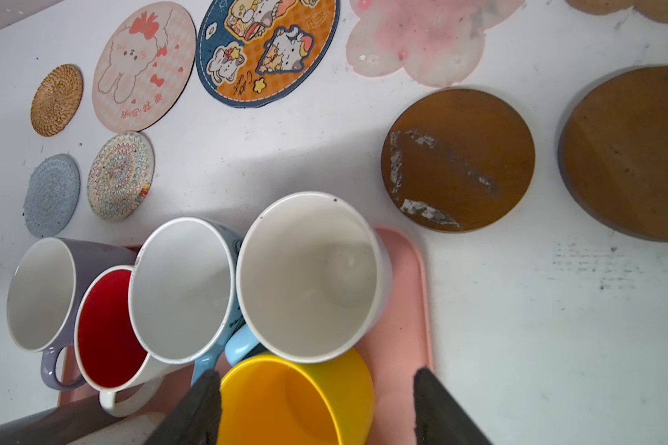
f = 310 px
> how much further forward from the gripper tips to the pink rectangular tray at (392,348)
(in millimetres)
approximately 105mm
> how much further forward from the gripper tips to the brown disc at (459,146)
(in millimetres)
approximately 174mm
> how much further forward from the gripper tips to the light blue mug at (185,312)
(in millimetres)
approximately 104mm
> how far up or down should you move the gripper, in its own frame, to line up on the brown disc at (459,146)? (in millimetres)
up 21mm
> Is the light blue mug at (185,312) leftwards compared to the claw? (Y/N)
Y
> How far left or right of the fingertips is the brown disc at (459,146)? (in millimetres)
right 111mm
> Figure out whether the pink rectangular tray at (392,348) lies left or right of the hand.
right
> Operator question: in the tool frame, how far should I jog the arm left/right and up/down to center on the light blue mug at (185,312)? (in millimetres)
left 95mm, then down 72mm
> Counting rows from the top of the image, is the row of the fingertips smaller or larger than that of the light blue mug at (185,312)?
larger
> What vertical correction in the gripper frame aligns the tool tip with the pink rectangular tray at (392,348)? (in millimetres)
down 107mm
